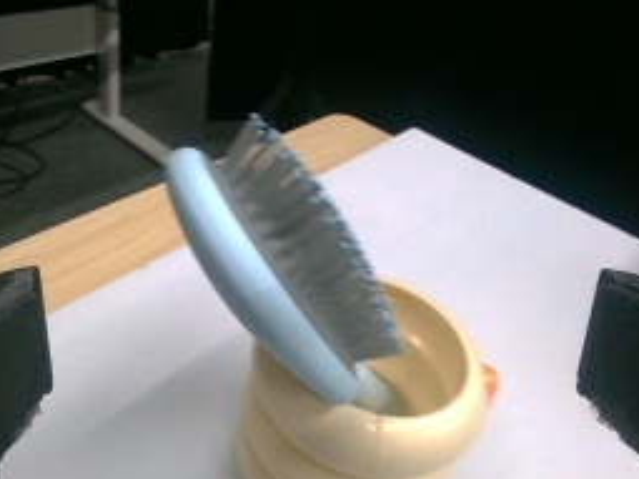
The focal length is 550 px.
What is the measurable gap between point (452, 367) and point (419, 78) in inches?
47.84

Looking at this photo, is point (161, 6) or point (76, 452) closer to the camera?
point (76, 452)

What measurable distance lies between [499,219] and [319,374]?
417mm

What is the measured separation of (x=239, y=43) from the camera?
1.565 metres

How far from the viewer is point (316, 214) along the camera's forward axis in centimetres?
13.8

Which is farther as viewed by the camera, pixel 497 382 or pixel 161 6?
pixel 161 6

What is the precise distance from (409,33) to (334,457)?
4.260 feet

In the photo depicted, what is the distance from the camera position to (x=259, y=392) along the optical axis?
22.4 cm

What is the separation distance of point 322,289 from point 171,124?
1853mm

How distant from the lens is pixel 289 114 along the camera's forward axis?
1.649m

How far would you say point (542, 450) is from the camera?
337mm

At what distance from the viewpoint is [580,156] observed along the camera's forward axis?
1091mm

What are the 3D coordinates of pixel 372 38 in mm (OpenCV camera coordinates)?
(134, -528, 1463)

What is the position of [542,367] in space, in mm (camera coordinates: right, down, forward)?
(155, 90, 395)

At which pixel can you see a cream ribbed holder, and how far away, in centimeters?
(362, 452), 20.6 centimeters

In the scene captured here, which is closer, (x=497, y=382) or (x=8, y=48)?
(x=497, y=382)

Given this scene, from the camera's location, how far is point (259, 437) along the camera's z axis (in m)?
0.236

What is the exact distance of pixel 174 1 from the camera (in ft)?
7.190
